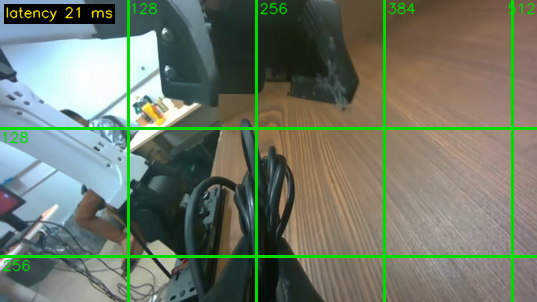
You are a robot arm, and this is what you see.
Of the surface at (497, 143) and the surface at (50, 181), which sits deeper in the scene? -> surface at (50, 181)
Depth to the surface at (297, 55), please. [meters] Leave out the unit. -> 0.2
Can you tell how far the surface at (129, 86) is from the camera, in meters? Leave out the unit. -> 2.6
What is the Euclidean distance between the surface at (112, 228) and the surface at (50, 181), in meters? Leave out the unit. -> 1.1
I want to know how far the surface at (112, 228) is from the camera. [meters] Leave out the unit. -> 2.6
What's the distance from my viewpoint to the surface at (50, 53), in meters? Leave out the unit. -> 2.4
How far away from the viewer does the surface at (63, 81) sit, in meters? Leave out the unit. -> 2.5
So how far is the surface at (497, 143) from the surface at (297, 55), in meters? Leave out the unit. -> 0.3
